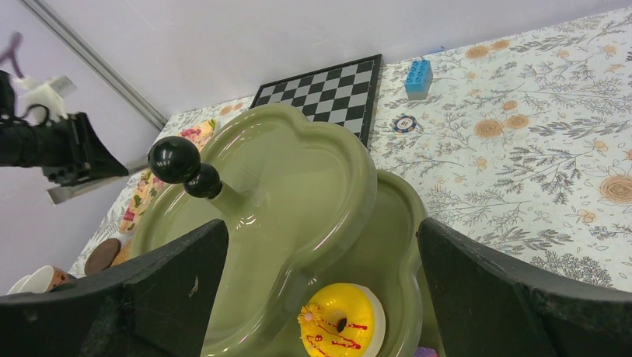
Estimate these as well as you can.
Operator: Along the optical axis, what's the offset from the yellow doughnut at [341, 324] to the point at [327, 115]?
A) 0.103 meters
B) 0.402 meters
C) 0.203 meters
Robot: B) 0.402 meters
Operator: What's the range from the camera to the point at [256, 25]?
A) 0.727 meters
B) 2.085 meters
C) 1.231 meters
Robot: A) 0.727 meters
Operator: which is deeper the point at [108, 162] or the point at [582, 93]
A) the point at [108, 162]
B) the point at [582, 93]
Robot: A) the point at [108, 162]
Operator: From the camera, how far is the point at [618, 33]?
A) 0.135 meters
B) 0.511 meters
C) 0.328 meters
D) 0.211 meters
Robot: B) 0.511 meters
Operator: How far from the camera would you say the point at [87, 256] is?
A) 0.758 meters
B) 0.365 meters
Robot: A) 0.758 meters
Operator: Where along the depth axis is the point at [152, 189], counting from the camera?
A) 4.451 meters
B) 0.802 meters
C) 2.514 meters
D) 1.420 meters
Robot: B) 0.802 meters
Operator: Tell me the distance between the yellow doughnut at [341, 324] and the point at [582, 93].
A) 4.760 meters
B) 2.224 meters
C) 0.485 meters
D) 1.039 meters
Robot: C) 0.485 meters
